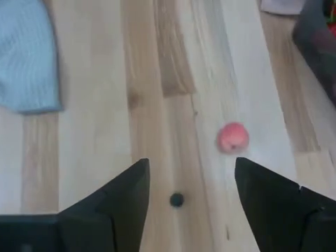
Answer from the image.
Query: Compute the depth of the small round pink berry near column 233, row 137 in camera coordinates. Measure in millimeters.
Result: 230 millimeters
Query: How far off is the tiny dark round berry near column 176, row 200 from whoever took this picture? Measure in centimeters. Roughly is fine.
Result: 24 centimeters
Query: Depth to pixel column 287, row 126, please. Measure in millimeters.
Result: 248 millimeters
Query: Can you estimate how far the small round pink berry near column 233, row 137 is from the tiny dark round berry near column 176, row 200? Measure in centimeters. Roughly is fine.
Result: 9 centimeters
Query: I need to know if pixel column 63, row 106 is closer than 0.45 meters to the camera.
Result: yes
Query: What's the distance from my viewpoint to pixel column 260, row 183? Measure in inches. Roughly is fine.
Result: 3 inches
